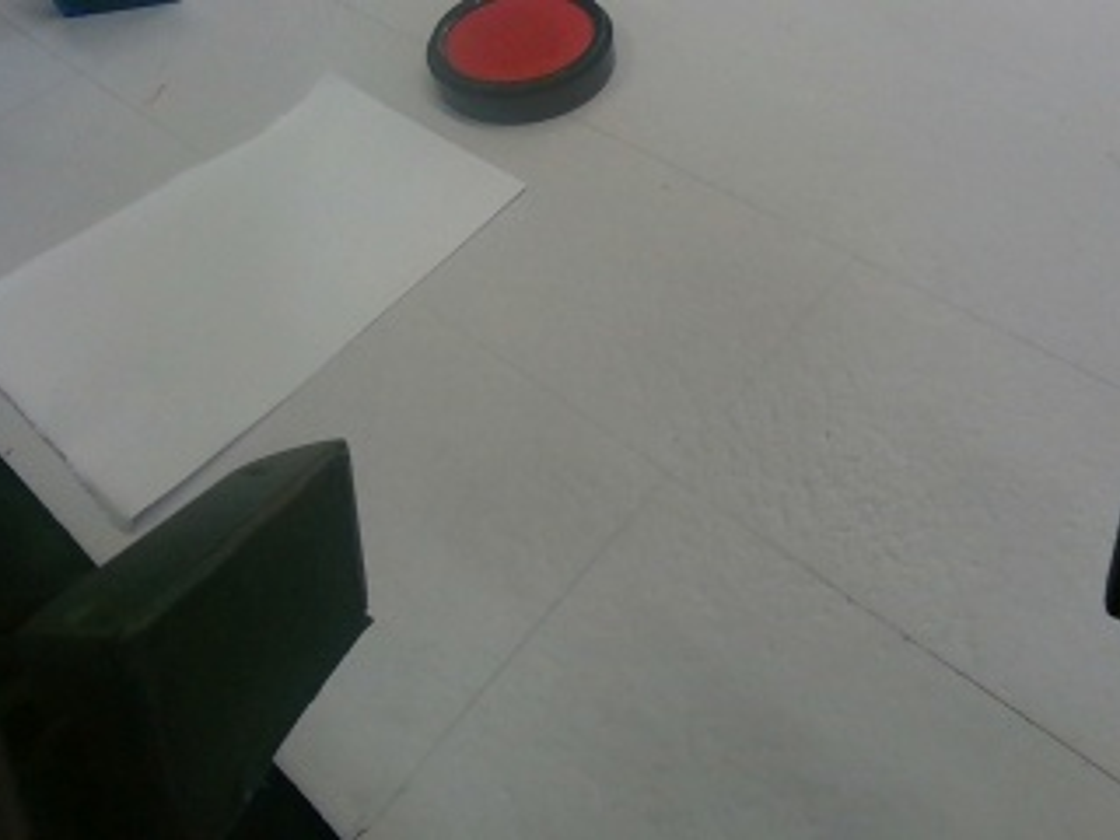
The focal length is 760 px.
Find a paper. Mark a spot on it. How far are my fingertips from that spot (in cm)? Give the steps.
Where the fingertips would meet: at (723, 463), depth ≈ 11.2 cm
Paper: at (239, 292), depth ≈ 23.8 cm
Forward = object depth - fingertip depth = 23.8 - 11.2 = 12.6 cm
Right of the fingertips ≈ -14.2 cm
Down from the fingertips ≈ -4.6 cm
Straight-line distance = √(forward² + right² + down²) = √(12.6² + (-14.2)² + (-4.6)²) = 19.5 cm
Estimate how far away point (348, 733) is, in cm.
17.0
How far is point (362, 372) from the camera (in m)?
0.220
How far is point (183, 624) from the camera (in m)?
0.059
